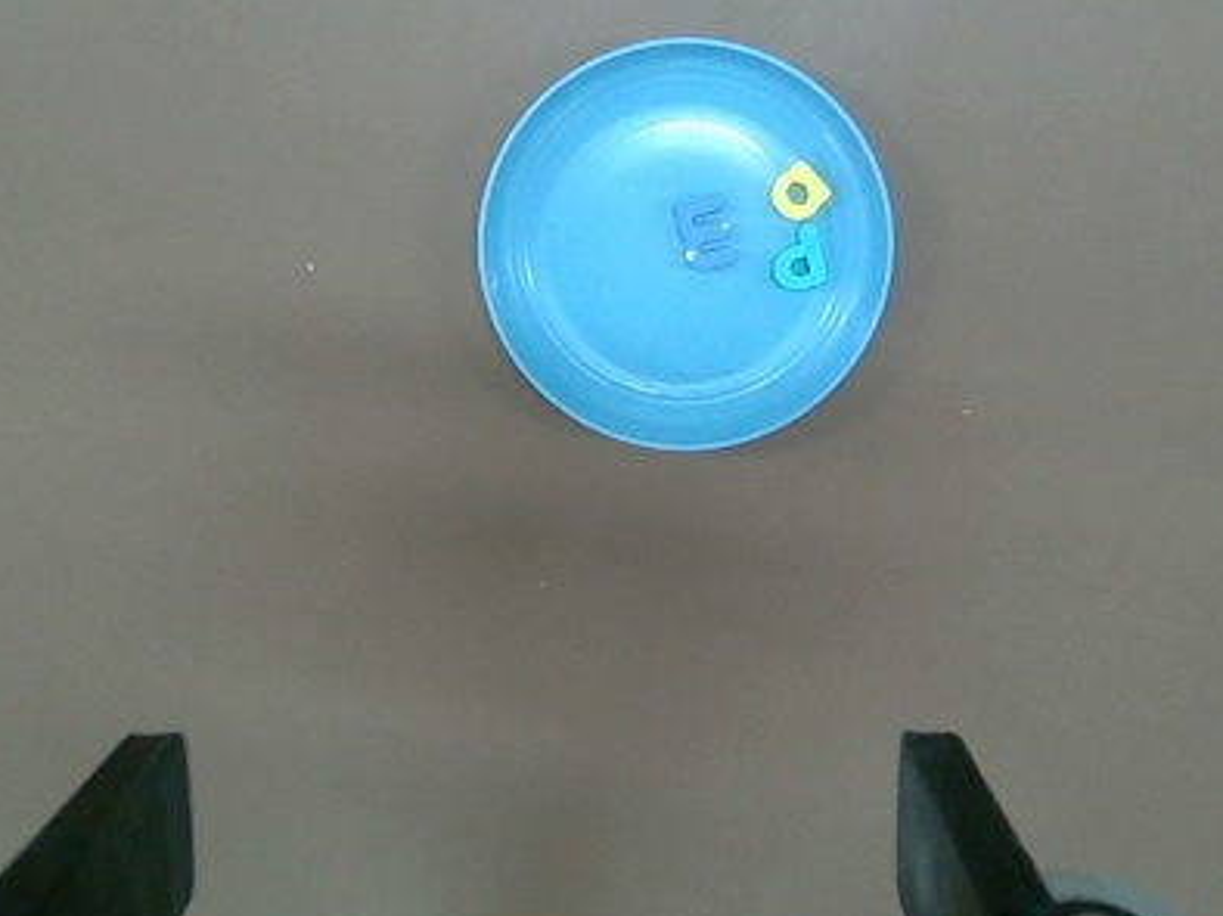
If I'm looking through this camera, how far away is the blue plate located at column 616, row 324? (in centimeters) 60.0 cm.
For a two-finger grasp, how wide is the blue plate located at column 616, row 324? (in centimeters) 19.8 cm.
